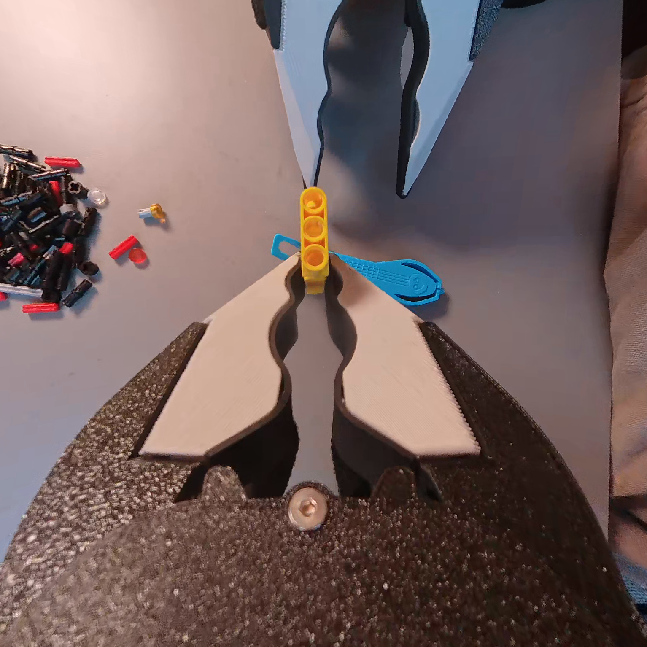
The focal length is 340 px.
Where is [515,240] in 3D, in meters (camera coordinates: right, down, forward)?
(0.117, -0.053, 0.206)

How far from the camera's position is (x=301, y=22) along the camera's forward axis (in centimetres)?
12.4

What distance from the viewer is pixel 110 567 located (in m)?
0.049

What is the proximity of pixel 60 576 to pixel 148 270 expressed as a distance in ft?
0.525

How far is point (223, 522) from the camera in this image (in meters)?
0.053

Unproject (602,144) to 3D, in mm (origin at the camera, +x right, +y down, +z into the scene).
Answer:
(181, -118, 214)

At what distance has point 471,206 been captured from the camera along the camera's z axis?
0.668 feet

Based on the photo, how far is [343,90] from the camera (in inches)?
7.68

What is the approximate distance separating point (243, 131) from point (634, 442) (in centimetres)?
28.3

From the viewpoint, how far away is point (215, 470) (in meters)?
0.063

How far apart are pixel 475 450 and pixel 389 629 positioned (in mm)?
33

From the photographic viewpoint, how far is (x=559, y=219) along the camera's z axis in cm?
21.0

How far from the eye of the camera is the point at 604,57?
21.5 centimetres

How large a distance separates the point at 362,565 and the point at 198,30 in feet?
0.856

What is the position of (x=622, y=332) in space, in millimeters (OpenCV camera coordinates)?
(167, 4, 194)

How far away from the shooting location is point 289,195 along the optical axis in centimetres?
19.1

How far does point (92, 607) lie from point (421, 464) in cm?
5.2

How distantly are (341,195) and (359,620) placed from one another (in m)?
0.187
